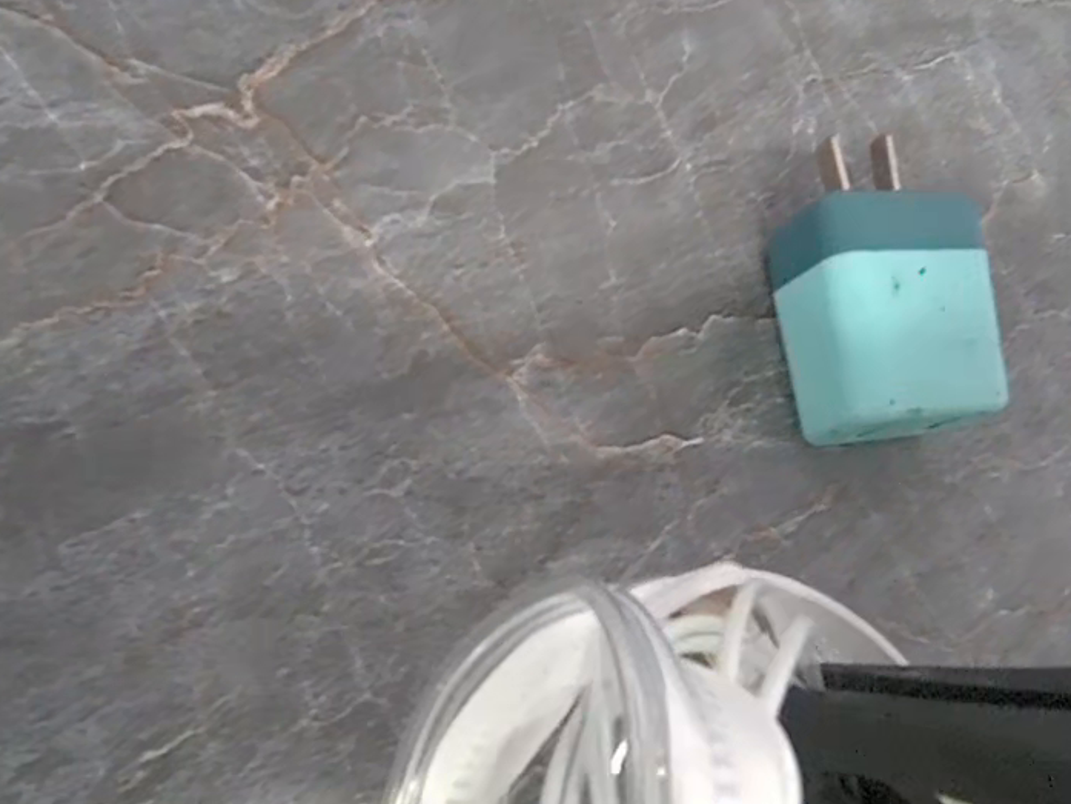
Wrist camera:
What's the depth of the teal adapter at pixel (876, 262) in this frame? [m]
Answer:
Maybe 0.207 m.
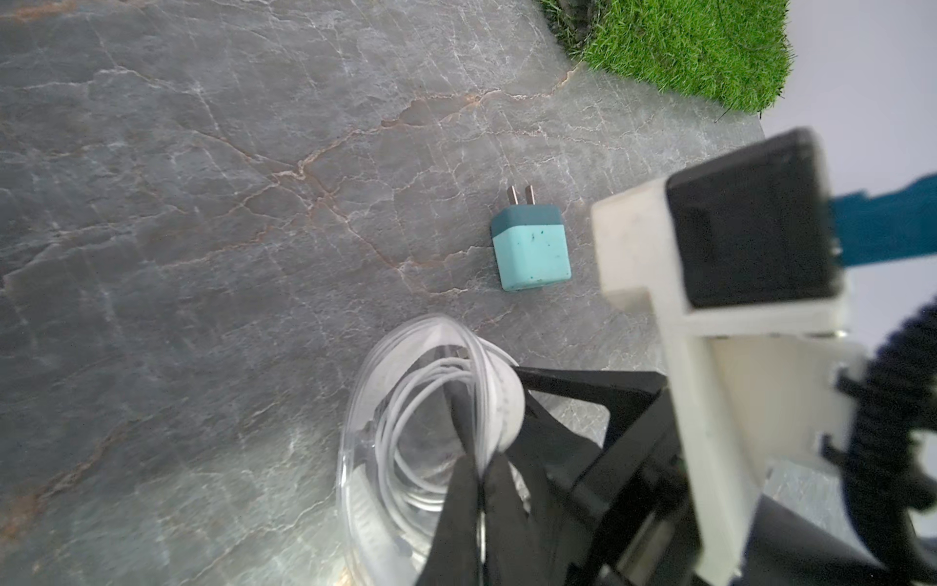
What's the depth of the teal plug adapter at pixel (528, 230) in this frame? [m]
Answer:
Maybe 0.192 m.
